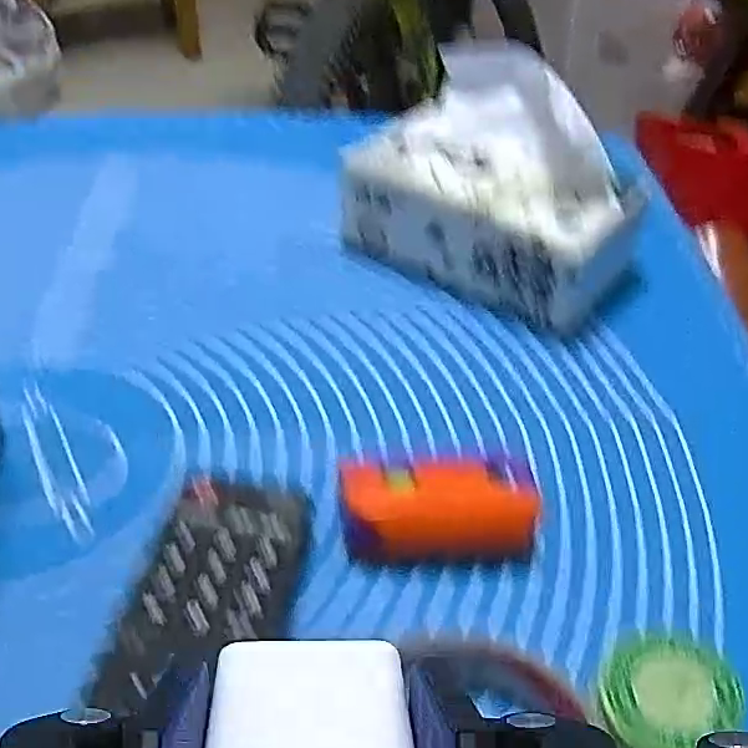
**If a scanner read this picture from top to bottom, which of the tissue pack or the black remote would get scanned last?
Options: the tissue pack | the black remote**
the black remote

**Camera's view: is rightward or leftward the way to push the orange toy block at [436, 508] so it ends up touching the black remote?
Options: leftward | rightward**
leftward

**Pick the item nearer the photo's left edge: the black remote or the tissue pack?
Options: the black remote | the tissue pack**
the black remote

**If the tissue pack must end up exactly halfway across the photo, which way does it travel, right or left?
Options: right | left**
left

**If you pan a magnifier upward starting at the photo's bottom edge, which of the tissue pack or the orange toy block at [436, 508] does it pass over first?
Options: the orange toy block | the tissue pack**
the orange toy block

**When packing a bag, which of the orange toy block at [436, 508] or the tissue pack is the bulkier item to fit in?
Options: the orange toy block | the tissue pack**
the tissue pack

